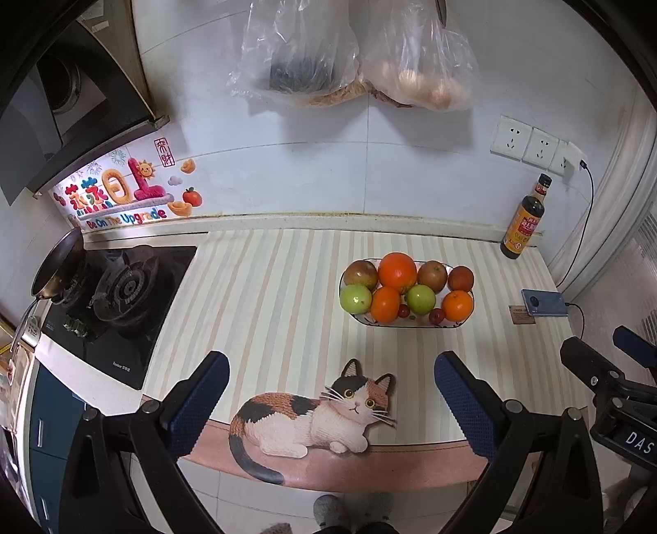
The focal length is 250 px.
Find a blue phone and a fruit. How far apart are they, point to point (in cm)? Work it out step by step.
Blue phone: pixel (541, 303), depth ≈ 45.1 cm
Fruit: pixel (398, 271), depth ≈ 44.3 cm
Difference in the image plane ≈ 40.0 cm
Depth difference = 45.1 − 44.3 = 0.8 cm
Total distance = √(difference in the image plane² + depth difference²) = √(40.0² + 0.8²) = 40.0 cm
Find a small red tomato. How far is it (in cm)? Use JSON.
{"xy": [436, 316], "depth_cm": 43.2}
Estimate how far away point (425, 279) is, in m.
0.456
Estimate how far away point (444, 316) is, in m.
0.427
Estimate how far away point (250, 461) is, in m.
0.316
